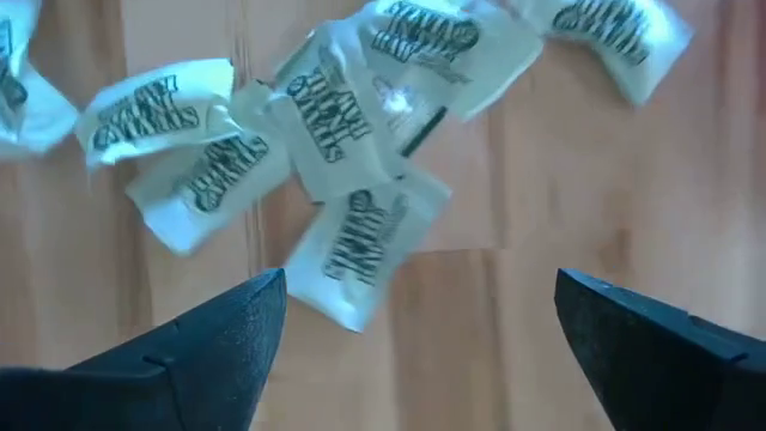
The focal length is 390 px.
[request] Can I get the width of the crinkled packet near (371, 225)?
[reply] Roughly 1.3 inches
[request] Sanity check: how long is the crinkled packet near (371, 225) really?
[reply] Roughly 2.1 inches
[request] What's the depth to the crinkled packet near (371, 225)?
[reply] Roughly 5.2 inches
